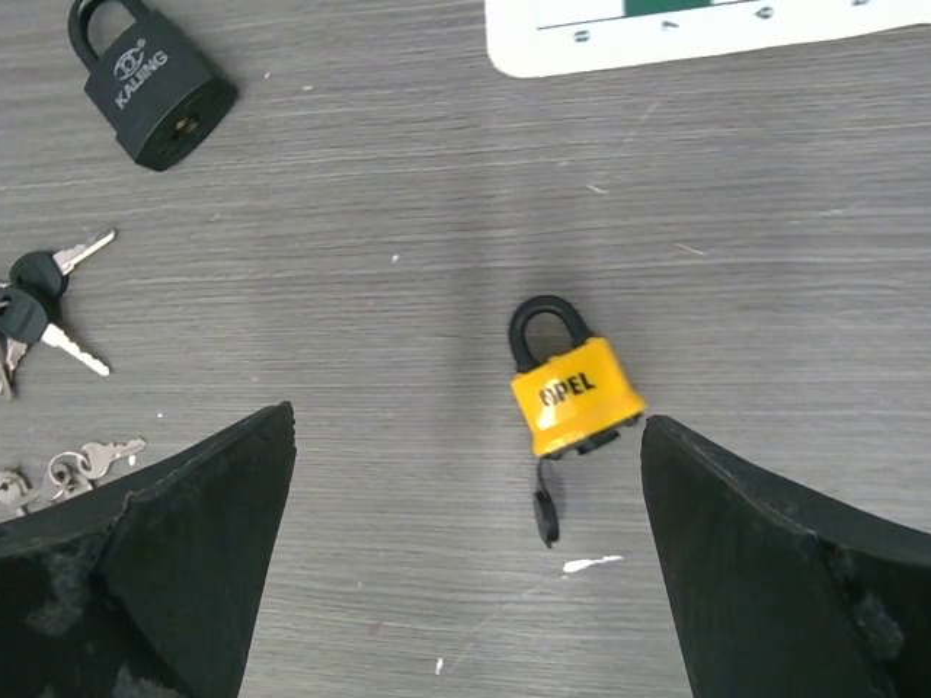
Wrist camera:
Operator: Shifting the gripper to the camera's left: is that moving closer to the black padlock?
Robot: yes
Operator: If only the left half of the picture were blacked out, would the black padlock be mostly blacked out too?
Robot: yes
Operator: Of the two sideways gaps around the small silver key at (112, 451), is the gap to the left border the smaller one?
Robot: yes
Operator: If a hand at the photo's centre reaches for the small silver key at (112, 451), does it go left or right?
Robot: left
